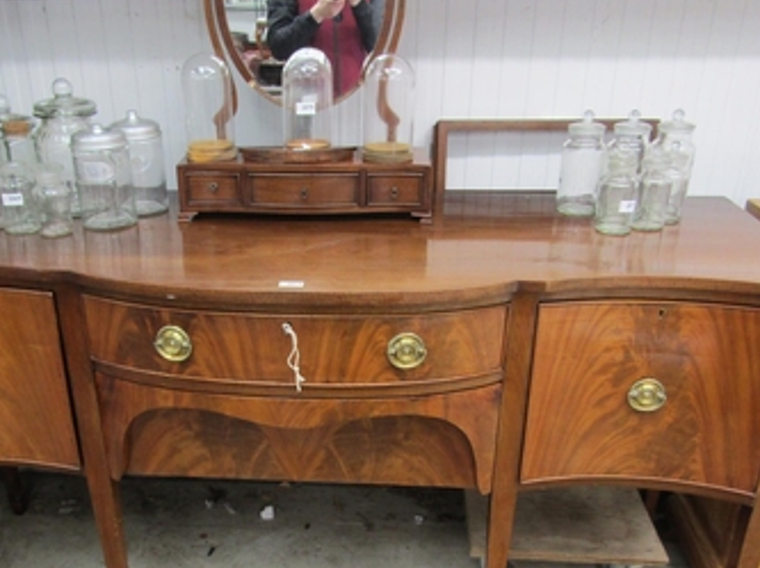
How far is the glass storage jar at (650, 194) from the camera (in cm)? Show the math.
Opposite edges: (660, 146), (647, 231)
Real size ≈ 16.3 cm
Size in the image = √((660 - 647)² + (231 - 146)²) = 86 px
Focal length ≈ 760 px
Distance = focal length × real size / size in the image = 760 × 16.3 / 86 = 144.0 cm
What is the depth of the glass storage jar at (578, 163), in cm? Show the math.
Opposite edges: (589, 109), (573, 216)
Real size ≈ 22.3 cm
Size in the image = √((589 - 573)² + (216 - 109)²) = 108 px
Distance = focal length × real size / size in the image = 760 × 22.3 / 108 = 156.9 cm
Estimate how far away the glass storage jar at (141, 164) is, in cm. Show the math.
Opposite edges: (130, 109), (161, 214)
Real size ≈ 23.4 cm
Size in the image = √((161 - 130)² + (214 - 109)²) = 109 px
Distance = focal length × real size / size in the image = 760 × 23.4 / 109 = 163.2 cm
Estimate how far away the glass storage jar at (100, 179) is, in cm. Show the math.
Opposite edges: (97, 127), (110, 231)
Real size ≈ 20.5 cm
Size in the image = √((110 - 97)² + (231 - 127)²) = 105 px
Distance = focal length × real size / size in the image = 760 × 20.5 / 105 = 148.4 cm
